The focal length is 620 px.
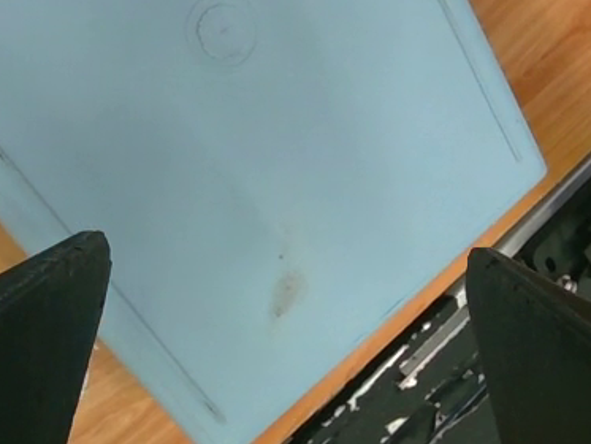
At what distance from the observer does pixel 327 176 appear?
233mm

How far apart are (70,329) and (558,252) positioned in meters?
0.344

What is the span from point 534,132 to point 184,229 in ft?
0.830

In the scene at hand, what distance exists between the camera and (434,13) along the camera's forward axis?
23.9cm

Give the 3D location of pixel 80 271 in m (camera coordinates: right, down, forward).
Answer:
(-0.045, 0.010, 0.130)

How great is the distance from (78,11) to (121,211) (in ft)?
0.213

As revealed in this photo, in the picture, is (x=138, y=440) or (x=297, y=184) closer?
(x=297, y=184)

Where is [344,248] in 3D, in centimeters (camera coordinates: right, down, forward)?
(1.9, 1.0, 24.2)

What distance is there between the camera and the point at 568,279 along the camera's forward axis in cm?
39.7

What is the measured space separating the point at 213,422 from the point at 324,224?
84 millimetres

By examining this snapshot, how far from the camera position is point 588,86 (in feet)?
1.272

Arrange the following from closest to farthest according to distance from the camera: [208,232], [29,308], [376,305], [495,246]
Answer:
[29,308] → [208,232] → [376,305] → [495,246]

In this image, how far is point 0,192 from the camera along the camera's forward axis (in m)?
0.189

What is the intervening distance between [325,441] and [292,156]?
200mm

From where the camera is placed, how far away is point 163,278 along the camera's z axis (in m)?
0.215

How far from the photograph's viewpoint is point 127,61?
196 mm

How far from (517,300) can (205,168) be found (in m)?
0.125

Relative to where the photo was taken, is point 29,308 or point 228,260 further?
point 228,260

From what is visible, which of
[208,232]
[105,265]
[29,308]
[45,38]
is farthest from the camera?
[208,232]

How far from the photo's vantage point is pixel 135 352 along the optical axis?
0.216 m

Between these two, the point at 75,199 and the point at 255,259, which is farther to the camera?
the point at 255,259

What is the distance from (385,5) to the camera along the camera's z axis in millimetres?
229

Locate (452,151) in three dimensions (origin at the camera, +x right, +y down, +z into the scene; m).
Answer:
(0.064, -0.029, 0.254)
